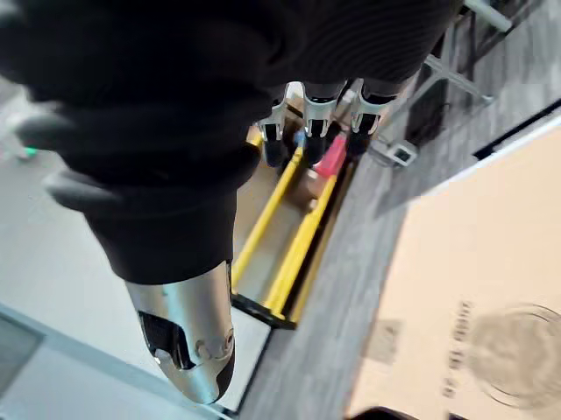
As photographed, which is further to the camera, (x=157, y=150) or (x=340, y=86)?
(x=340, y=86)

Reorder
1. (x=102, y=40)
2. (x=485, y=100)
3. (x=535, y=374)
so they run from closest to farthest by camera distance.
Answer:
1. (x=102, y=40)
2. (x=535, y=374)
3. (x=485, y=100)

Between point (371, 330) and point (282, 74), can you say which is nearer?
point (282, 74)

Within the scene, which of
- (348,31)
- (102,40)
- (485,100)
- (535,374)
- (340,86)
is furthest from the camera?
(485,100)

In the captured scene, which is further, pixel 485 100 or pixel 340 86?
pixel 485 100

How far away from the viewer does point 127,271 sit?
6.4 cm

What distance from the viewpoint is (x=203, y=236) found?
2.48 inches

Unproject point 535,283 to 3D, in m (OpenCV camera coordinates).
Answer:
(0.181, 0.046, 0.182)

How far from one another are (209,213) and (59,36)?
3.8 cm

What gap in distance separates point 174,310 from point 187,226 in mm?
25

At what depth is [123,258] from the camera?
6.2 cm

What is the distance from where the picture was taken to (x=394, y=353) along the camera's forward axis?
0.918 feet

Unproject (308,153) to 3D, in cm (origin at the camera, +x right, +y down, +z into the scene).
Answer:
(2.4, -4.7, 19.1)

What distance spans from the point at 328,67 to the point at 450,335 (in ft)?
0.816

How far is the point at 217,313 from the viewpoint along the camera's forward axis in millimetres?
77

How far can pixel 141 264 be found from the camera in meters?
0.062

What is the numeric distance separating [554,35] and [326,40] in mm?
1647

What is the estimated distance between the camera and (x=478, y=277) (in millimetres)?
230

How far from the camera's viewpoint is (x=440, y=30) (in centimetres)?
7.1

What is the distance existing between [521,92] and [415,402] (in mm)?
1415

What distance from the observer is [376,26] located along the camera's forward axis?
6.1 cm

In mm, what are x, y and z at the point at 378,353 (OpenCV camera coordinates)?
(119, 156, 304)

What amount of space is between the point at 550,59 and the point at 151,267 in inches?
62.61
